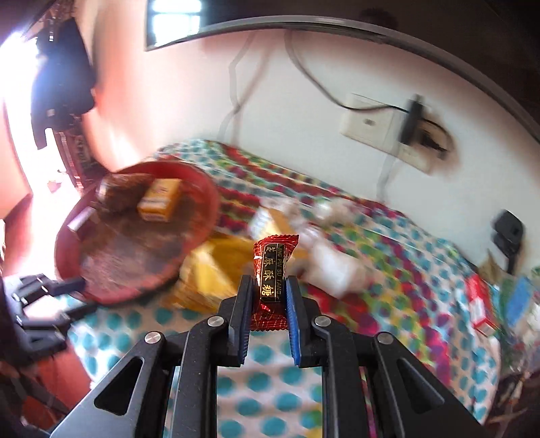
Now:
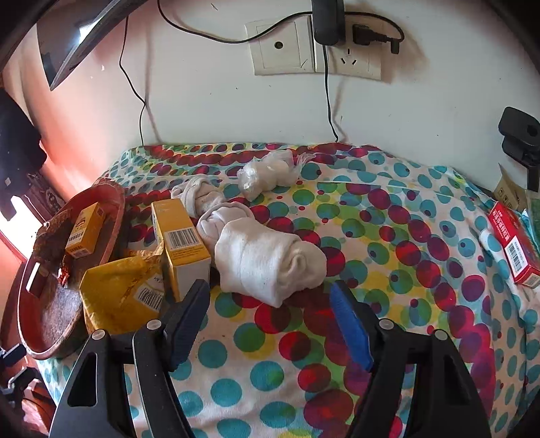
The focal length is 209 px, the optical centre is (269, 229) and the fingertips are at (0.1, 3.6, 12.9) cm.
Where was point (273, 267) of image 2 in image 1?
[347, 273]
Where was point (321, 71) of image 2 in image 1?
[387, 151]
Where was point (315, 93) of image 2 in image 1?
[375, 163]
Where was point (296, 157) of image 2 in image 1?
[351, 205]
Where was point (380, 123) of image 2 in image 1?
[412, 199]
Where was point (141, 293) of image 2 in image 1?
[248, 269]
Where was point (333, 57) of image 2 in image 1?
[399, 146]
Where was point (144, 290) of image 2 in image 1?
[250, 268]
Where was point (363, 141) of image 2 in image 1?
[397, 207]
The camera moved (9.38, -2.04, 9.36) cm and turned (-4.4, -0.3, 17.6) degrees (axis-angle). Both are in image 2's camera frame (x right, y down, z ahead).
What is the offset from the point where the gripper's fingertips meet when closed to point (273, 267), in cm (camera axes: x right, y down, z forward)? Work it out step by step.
Same point in image 1: (347, 273)
Lens distortion: too large to triangulate
Estimated depth: about 12.5 cm
Right of the camera = (x - centre x) * depth / focal length = (273 - 269) * 12.5 / 209 = 0.2 cm
Down from the camera = (y - centre y) * depth / focal length = (267 - 229) * 12.5 / 209 = 2.3 cm
From the fingertips = (right, down, depth) - fingertips = (0.2, 2.3, 12.5) - (0.1, 3.6, 12.9) = (0.1, -1.3, -0.4) cm
Is that point where the fingertips would close? maybe
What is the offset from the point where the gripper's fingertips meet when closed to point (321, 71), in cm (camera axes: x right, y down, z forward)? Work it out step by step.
Same point in image 1: (387, 151)
Lens distortion: too large to triangulate
Estimated depth: about 19.9 cm
Right of the camera: about 6.6 cm
Down from the camera: about -19.8 cm
From the fingertips = (right, down, depth) - fingertips = (6.6, -19.8, 19.9) - (0.1, 3.6, 12.9) = (6.5, -23.4, 7.0) cm
Is that point where the fingertips would close? no
